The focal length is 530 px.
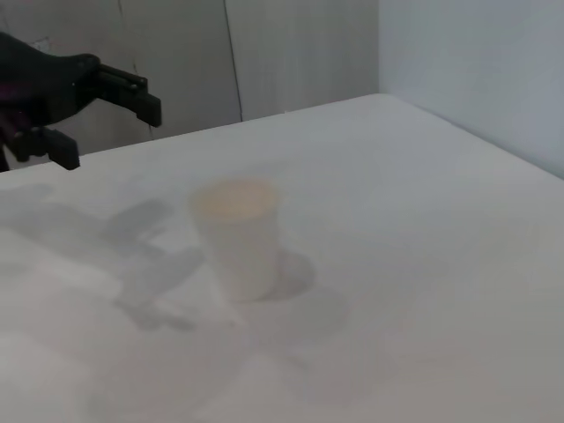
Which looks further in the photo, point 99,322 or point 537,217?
point 537,217

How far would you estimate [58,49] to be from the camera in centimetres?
184.6

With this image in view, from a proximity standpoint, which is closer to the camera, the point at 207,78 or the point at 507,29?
the point at 507,29

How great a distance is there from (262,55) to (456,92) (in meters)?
1.210

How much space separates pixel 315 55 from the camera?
1460 millimetres

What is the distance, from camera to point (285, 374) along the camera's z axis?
36.4cm

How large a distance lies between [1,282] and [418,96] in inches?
22.97

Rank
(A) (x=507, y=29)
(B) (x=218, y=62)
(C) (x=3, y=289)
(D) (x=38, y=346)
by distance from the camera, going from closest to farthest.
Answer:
(D) (x=38, y=346)
(C) (x=3, y=289)
(A) (x=507, y=29)
(B) (x=218, y=62)

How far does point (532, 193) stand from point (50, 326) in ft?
1.536

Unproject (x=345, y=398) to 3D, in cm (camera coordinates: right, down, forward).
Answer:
(3.7, 11.9, 34.4)

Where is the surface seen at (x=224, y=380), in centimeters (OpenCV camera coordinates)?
(-4.3, 11.4, 36.4)

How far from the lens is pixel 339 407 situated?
33.9 cm

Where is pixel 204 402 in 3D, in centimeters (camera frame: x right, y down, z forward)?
(-5.4, 12.3, 34.9)

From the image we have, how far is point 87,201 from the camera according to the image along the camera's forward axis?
600 millimetres

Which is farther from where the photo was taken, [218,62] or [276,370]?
[218,62]

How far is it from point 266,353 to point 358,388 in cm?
7.0

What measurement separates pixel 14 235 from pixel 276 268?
0.940ft

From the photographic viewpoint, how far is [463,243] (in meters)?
0.484

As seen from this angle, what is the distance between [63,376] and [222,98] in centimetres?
184.6

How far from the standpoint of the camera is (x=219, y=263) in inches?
16.17

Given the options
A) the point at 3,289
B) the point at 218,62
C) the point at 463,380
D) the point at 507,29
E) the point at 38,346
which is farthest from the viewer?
the point at 218,62

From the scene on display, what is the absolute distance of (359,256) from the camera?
1.563 feet

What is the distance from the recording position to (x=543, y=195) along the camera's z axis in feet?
1.798
